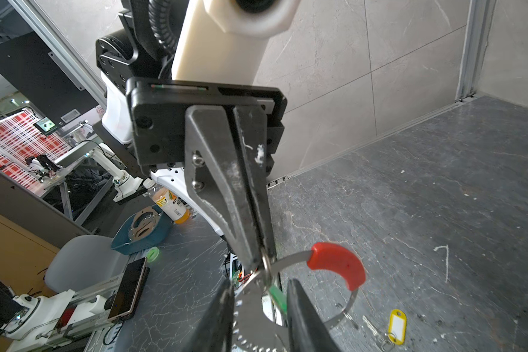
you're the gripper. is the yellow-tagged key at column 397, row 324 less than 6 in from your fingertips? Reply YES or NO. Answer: NO
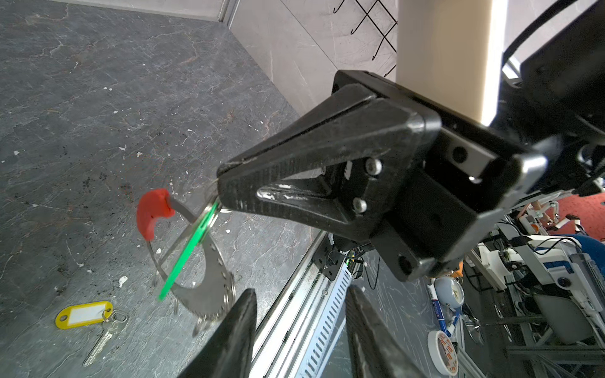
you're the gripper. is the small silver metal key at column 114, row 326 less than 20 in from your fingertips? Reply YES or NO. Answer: YES
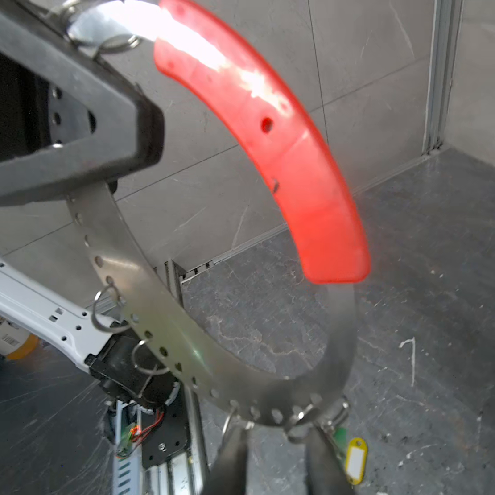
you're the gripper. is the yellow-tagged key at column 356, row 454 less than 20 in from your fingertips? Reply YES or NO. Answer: YES
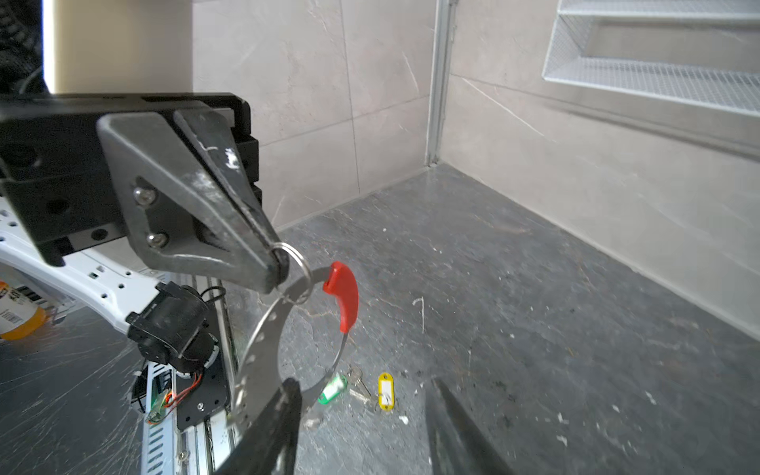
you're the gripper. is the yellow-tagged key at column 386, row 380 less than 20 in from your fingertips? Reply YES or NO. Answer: YES
